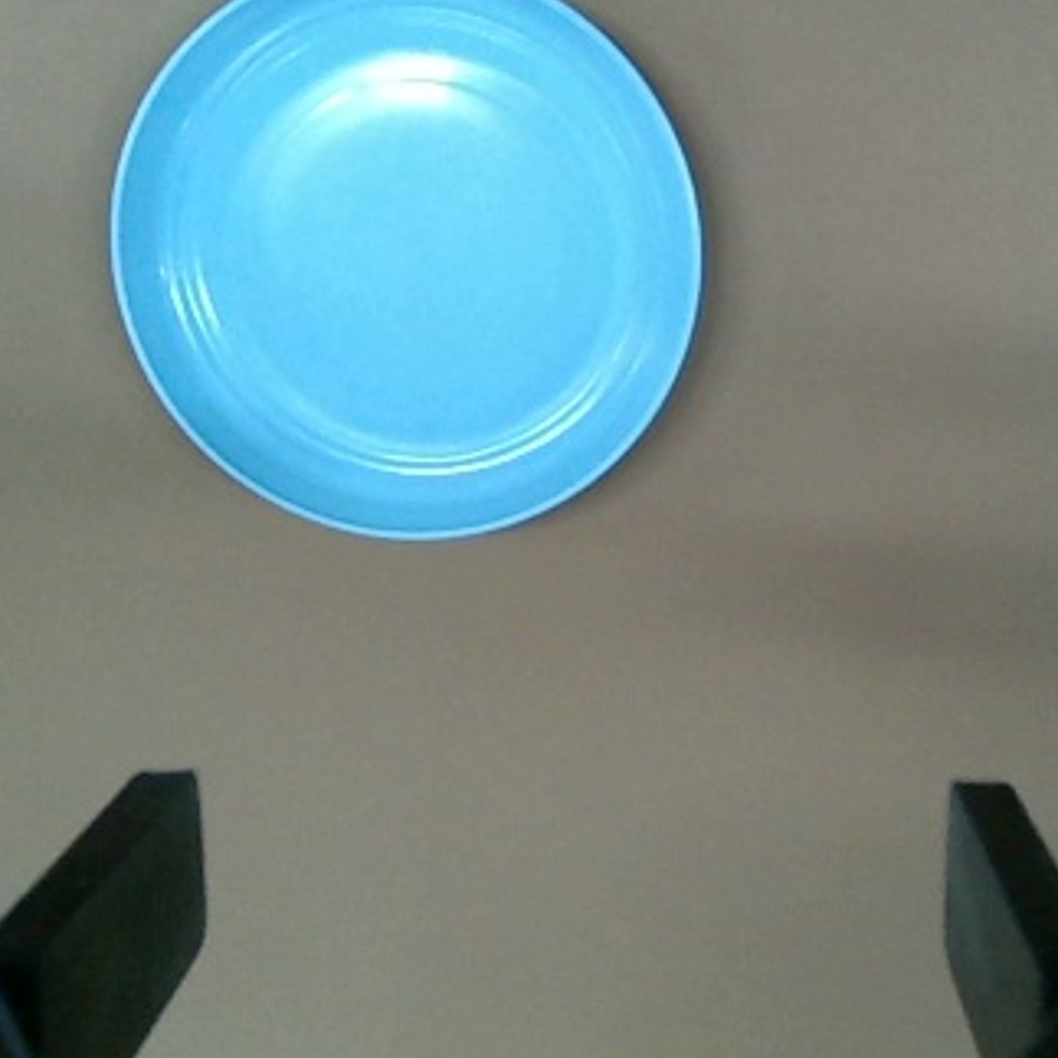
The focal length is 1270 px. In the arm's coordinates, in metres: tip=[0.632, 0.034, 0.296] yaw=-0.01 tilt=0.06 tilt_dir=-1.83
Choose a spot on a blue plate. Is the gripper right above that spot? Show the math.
Blue plate: pixel (404, 244)
Going straight down, the gripper lands at: (642, 380)
Gap right in the picture ≈ -0.082 m
Gap up in the picture ≈ 0.048 m
Picture right, in the arm's axes = (cos(yaw), sin(yaw)) = (cos(-0.01), sin(-0.01)) = (1.000, -0.010)
Picture up, in the arm's axes = (-sin(yaw), cos(yaw)) = (0.010, 1.000)
Move = gap right · picture right + gap up · picture up = -0.082 · (1.000, -0.010) + 0.048 · (0.010, 1.000) = (-0.082, 0.049) m
New position = tip + move = (0.632, 0.034) + (-0.082, 0.049) = (0.550, 0.083) m
Distance to move = √((-0.082)² + 0.049²) = 0.096 m
Lined up (within 0.02 m)? 0.096 ≥ 0.02, so no
